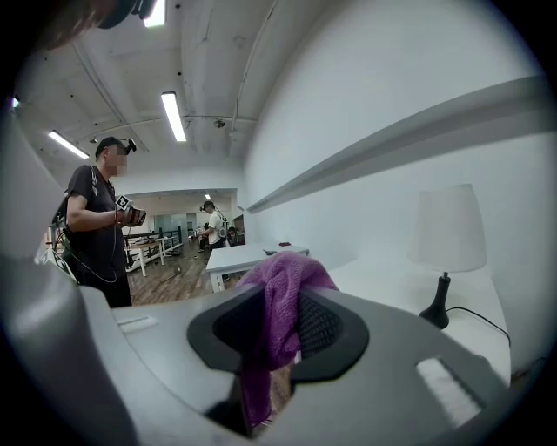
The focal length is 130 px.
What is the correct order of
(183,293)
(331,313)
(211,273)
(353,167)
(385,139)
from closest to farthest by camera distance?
1. (331,313)
2. (385,139)
3. (353,167)
4. (211,273)
5. (183,293)

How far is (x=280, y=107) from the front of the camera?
52.87 inches

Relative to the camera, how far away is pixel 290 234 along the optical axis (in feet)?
5.427

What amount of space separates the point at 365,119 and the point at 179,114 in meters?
2.416

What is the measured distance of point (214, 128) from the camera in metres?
2.308

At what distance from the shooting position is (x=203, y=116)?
183.7 cm

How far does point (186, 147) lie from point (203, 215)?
240.4cm

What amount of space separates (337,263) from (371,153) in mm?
839

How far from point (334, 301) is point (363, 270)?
73.8 centimetres

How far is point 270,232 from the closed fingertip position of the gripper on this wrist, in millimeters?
2155

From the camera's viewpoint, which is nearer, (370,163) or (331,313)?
(331,313)

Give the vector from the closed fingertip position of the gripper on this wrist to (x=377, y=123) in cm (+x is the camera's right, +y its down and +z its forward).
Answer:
(48.4, -53.1, 36.9)

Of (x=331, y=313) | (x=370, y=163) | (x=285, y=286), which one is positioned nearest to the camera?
(x=331, y=313)

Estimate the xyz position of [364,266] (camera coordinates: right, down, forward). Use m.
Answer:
(0.495, 0.280, 0.683)

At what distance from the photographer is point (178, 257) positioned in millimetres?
3912

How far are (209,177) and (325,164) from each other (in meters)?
3.257

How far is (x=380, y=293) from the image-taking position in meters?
0.399

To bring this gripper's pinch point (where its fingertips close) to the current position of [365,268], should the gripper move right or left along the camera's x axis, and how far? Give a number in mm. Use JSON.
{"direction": "right", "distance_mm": 489}

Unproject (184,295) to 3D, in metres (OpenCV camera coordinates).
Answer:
(-1.571, 1.237, 1.653)

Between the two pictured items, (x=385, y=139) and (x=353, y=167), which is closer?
(x=385, y=139)

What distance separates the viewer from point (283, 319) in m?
0.088

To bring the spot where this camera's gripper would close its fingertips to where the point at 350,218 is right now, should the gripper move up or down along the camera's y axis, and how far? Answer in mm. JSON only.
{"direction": "up", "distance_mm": 61}

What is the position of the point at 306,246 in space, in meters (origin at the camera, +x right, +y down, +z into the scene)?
(0.272, 0.295, 1.365)

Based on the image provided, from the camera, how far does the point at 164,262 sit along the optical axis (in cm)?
327.0

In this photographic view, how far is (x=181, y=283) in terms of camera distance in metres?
2.052

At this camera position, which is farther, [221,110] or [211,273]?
[221,110]

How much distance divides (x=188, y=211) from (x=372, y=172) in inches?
207.17
